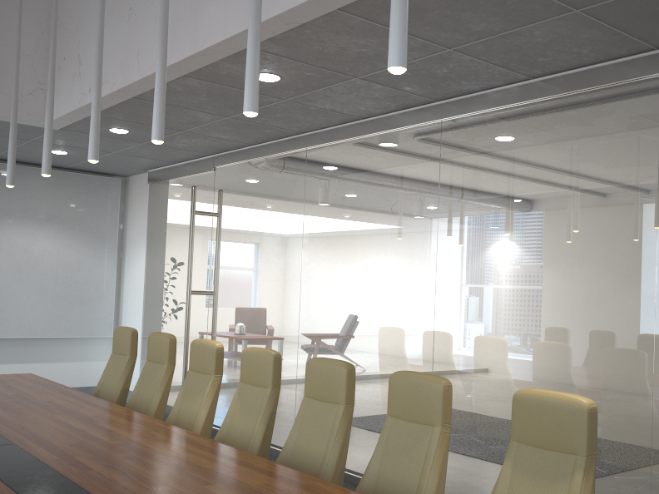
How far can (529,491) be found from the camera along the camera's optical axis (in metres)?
3.30

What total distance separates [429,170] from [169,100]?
2.46 meters

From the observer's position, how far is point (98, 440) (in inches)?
173

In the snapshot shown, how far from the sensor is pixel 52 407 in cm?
545

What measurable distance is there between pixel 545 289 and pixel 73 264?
797cm

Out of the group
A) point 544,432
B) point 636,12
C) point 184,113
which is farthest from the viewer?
point 184,113

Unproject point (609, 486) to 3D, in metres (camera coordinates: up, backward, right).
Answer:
(-1.62, -4.88, 1.89)

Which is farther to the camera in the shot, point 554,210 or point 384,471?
point 554,210

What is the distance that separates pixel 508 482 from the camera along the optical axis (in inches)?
134

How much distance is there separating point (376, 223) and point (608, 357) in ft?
8.81

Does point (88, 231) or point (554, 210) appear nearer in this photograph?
point (554, 210)

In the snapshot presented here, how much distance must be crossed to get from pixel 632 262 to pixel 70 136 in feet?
21.5

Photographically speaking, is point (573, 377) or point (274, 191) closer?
point (573, 377)

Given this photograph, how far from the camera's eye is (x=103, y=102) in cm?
700

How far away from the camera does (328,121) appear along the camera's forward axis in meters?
7.36

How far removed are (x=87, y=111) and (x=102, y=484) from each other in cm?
481

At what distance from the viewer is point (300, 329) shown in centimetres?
783

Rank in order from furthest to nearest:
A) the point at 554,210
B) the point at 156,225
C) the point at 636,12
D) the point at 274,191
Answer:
the point at 156,225 > the point at 274,191 > the point at 554,210 > the point at 636,12

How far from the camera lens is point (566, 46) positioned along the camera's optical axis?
4842 millimetres

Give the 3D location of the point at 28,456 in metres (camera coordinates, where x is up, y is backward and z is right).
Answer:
(-1.10, -3.92, -1.57)

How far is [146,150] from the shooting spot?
949 cm

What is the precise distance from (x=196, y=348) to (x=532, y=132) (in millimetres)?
3110

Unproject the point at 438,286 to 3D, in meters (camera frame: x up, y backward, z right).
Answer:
(-0.34, -6.27, 0.94)
